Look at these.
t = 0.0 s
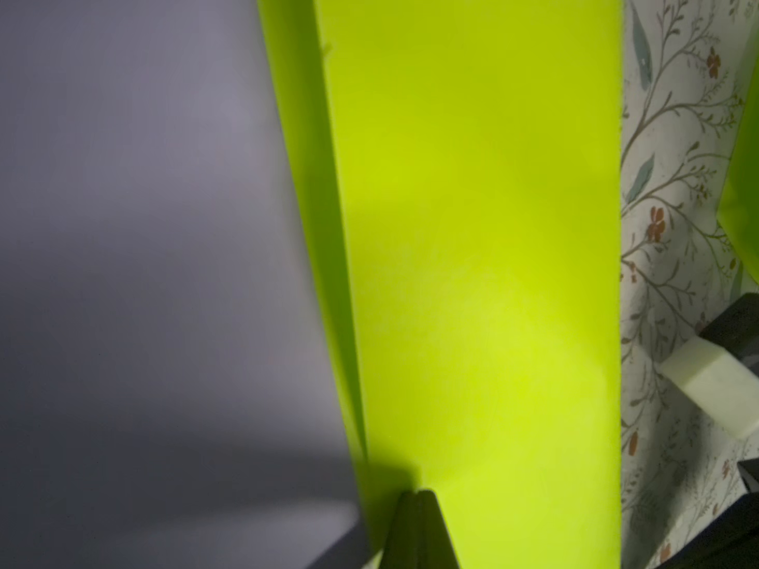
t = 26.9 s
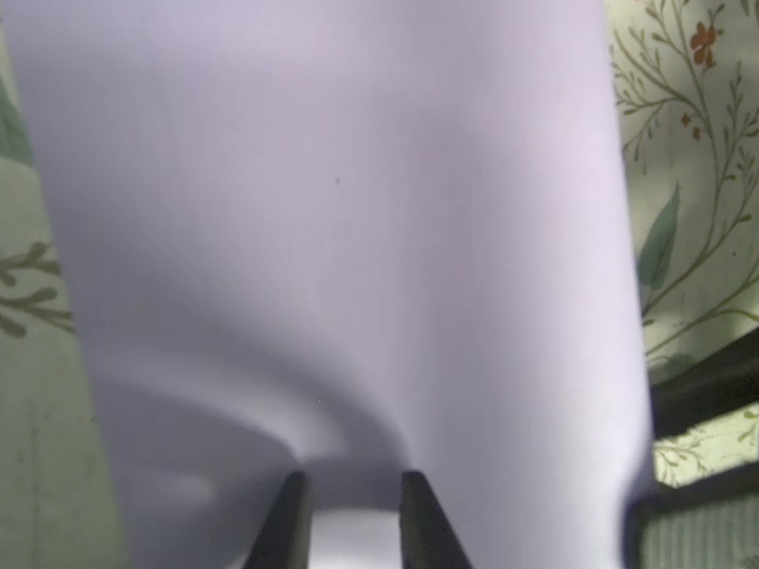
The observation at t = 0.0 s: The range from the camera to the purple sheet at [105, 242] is 5.8 cm.
